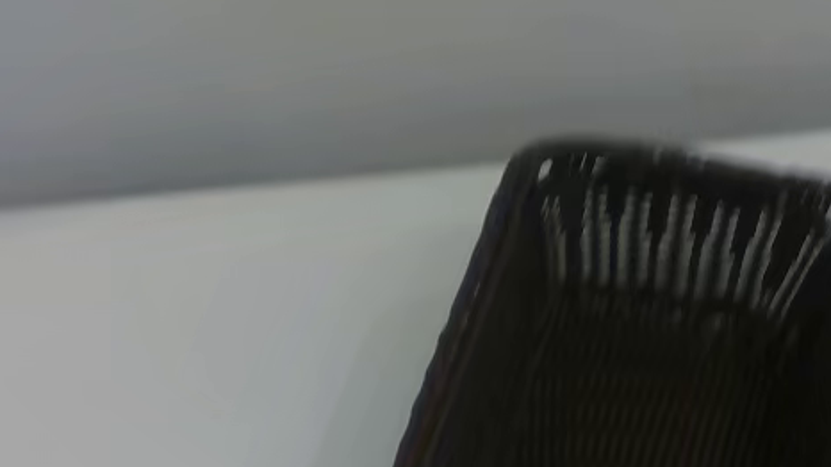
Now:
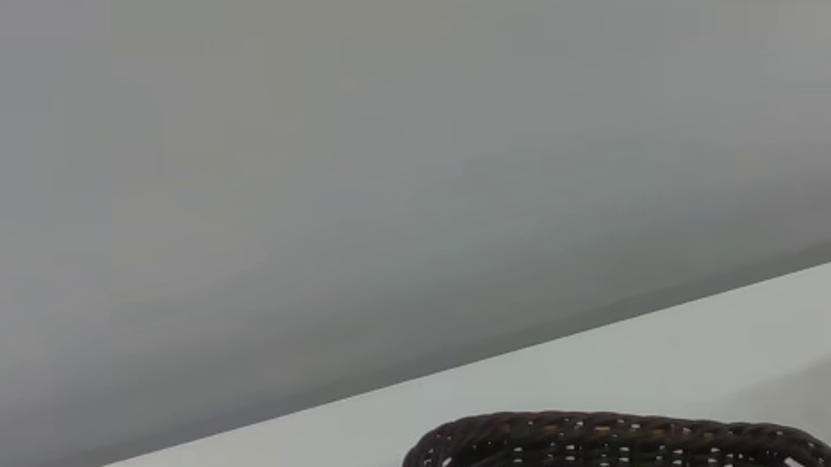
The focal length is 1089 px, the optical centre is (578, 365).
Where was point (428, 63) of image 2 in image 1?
out of view
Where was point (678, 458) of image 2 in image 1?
[738, 195]
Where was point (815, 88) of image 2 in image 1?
out of view
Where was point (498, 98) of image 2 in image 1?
out of view
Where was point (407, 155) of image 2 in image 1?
out of view
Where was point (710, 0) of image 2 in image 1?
out of view
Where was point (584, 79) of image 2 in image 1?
out of view
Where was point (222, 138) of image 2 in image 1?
out of view
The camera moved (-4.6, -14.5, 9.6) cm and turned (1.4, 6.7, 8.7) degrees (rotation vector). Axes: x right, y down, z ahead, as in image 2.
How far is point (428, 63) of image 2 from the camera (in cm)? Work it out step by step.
Match in image 1: out of view, so can't triangulate
Depth by eye ≈ 65.9 cm
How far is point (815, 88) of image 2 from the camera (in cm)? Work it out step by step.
Match in image 1: out of view, so can't triangulate
Depth by eye ≈ 78.7 cm
